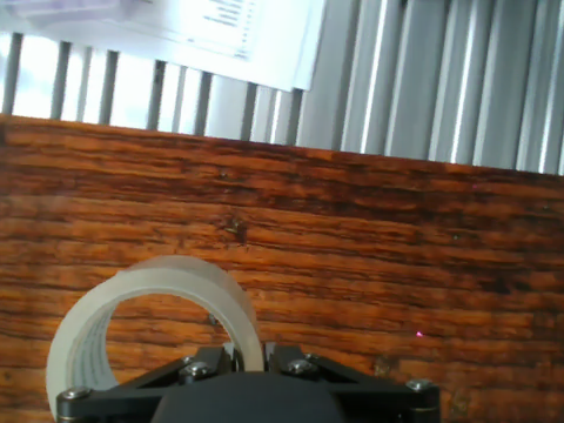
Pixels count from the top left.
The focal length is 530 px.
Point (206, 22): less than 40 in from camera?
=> yes
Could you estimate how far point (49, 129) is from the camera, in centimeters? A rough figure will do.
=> 44 cm
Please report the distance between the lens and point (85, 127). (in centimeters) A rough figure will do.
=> 44 cm
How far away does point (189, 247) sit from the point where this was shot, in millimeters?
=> 453 mm
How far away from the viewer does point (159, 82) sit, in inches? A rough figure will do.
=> 18 in
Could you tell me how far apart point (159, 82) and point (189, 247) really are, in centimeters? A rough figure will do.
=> 14 cm
